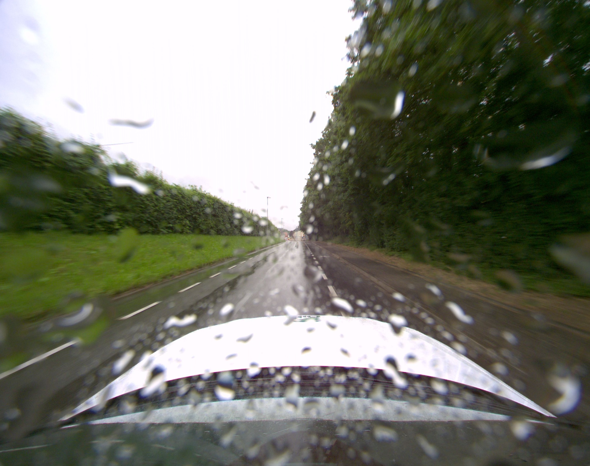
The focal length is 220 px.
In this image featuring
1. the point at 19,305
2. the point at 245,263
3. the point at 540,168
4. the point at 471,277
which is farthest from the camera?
the point at 245,263

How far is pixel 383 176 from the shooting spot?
929 cm

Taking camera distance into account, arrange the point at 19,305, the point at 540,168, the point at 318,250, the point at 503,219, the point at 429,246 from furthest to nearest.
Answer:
the point at 318,250
the point at 429,246
the point at 503,219
the point at 540,168
the point at 19,305

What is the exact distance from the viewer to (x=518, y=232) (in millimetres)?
5098

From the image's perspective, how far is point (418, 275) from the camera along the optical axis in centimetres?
719

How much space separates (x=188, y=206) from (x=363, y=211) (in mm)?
12442

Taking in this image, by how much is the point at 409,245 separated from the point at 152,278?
400 inches

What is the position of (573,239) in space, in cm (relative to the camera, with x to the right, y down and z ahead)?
(519, 15, 419)

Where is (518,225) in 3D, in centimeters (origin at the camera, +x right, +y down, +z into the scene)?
(503, -15, 505)

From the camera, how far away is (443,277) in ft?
21.5

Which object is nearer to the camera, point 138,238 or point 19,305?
point 19,305

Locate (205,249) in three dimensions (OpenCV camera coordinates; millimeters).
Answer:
(-5563, 1067, 13179)

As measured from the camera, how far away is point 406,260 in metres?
9.87

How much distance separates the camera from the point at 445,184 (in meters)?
6.24

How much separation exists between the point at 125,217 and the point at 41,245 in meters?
4.14

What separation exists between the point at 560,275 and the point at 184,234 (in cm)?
1666

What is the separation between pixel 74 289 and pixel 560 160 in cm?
1030

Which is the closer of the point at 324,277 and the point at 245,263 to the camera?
the point at 324,277

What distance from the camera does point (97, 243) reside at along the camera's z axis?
292 inches

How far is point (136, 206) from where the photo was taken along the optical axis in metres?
10.5

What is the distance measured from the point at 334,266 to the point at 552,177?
711cm

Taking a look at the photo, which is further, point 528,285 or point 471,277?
point 471,277

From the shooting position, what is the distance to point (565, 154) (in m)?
4.04
